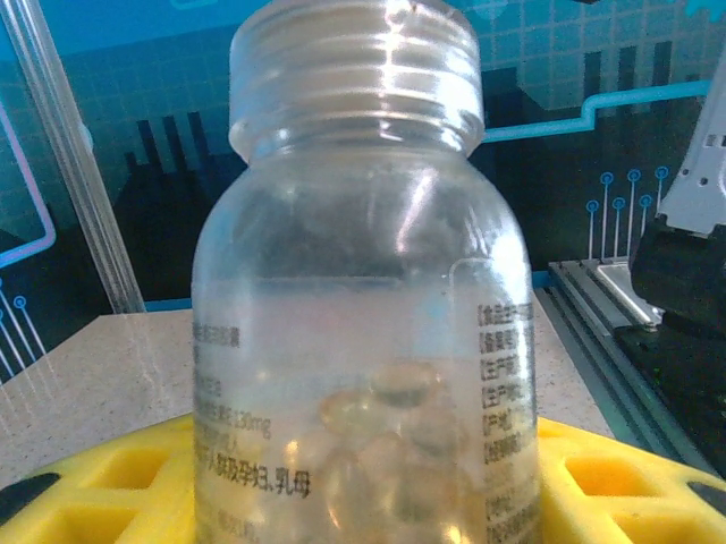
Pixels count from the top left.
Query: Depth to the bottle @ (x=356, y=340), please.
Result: 4.8 cm
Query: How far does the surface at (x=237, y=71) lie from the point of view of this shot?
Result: 6.1 cm
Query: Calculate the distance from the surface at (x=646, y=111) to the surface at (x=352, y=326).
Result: 69.4 cm
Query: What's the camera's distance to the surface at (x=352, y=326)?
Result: 4.8 cm
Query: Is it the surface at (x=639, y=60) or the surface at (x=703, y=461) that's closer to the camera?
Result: The surface at (x=703, y=461)
